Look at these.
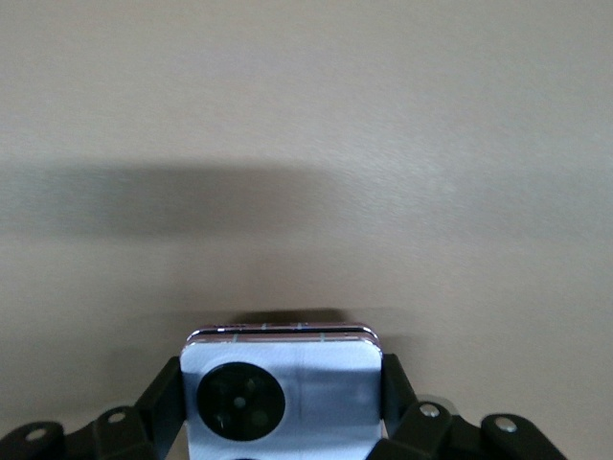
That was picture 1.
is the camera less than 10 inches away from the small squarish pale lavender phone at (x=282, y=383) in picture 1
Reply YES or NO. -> YES.
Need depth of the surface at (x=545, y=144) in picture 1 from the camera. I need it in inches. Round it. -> 6
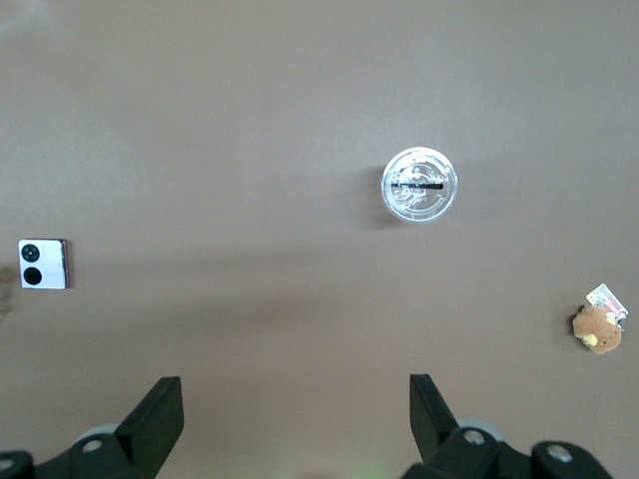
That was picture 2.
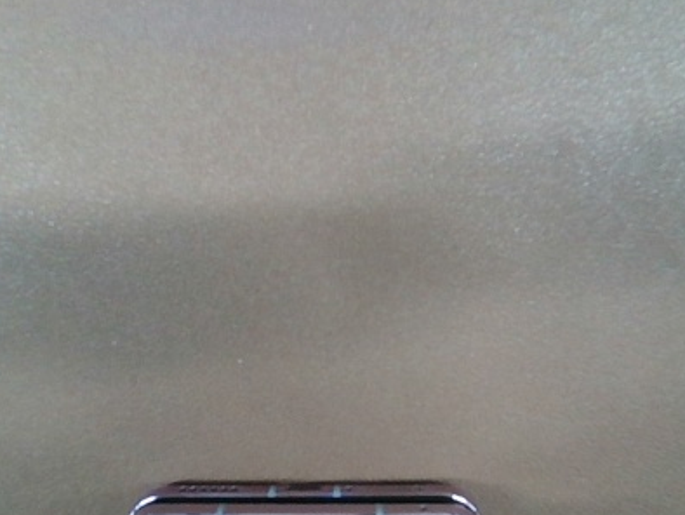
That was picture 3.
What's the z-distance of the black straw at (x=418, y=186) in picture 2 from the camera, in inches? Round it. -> 20
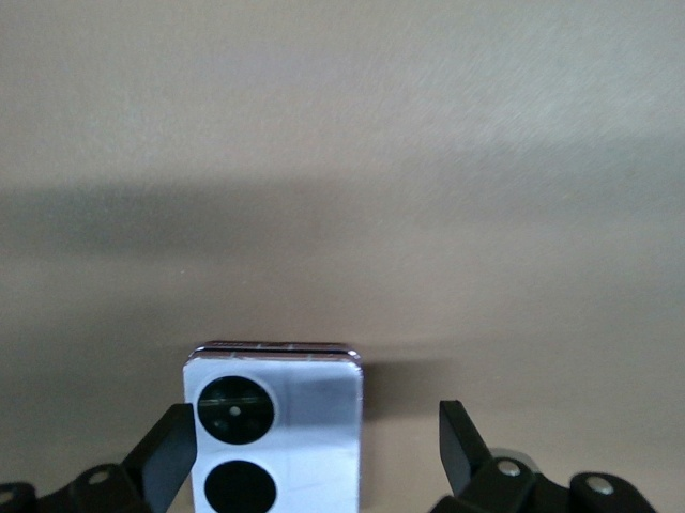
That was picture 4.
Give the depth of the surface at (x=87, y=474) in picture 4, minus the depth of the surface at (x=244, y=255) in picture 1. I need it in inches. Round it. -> -2
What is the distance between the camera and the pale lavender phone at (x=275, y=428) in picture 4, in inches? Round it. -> 7
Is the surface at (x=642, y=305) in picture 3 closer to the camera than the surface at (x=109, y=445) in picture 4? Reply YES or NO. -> YES.
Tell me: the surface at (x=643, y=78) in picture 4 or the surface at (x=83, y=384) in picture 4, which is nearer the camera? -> surface at (x=643, y=78) in picture 4
